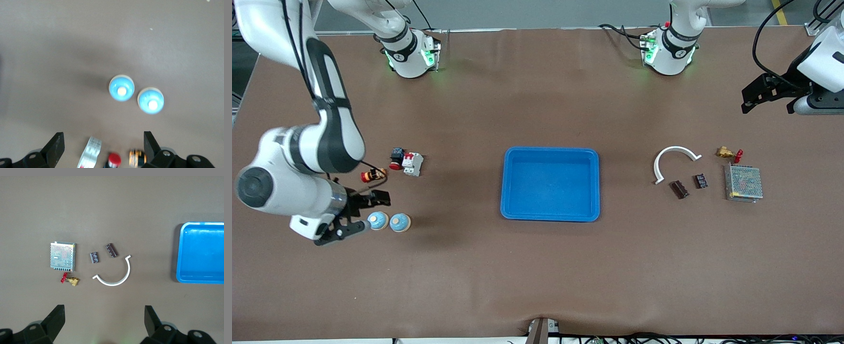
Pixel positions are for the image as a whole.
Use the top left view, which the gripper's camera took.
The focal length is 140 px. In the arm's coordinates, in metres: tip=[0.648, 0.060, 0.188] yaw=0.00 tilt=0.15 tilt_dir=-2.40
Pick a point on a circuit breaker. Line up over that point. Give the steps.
Circuit breaker: pixel (90, 152)
Where the gripper would land: (115, 95)
Error right in the image ≈ -0.062 m
Error up in the image ≈ -0.151 m
Image right, in the arm's axes = (cos(yaw), sin(yaw)) = (cos(0.00), sin(0.00)) = (1.000, 0.000)
Image up, in the arm's axes = (-sin(yaw), cos(yaw)) = (0.000, 1.000)
Move = error right × image right + error up × image up = -0.062 × (1.000, 0.000) + (-0.151) × (0.000, 1.000) = (-0.062, -0.151) m
Target = tip + move = (0.648, 0.060) + (-0.062, -0.151) = (0.586, -0.091) m
Length of the move = √((-0.062)² + (-0.151)²) = 0.163 m
Lined up to begin with (within 0.02 m)? 0.163 ≥ 0.02, so no
